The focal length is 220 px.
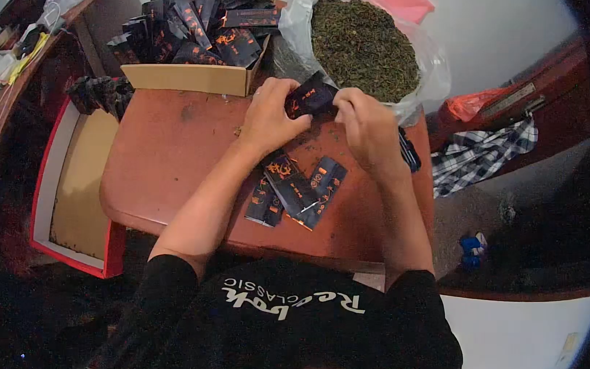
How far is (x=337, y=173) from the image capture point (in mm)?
413

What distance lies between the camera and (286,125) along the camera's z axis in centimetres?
33.0

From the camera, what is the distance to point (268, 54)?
42.9 centimetres

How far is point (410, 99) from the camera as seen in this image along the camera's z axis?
0.422 metres

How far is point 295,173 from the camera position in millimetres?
395

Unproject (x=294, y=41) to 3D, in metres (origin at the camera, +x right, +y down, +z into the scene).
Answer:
(0.004, -0.257, 0.344)

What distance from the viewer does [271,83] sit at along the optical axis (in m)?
0.332

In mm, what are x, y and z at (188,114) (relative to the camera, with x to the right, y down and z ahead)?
(-205, -139, 385)

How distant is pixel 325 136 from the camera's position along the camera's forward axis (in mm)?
443

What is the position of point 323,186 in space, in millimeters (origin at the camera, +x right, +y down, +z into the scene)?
(53, 3, 409)

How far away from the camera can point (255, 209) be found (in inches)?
14.30

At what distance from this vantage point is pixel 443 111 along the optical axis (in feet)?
2.290

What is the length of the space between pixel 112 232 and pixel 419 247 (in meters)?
0.604
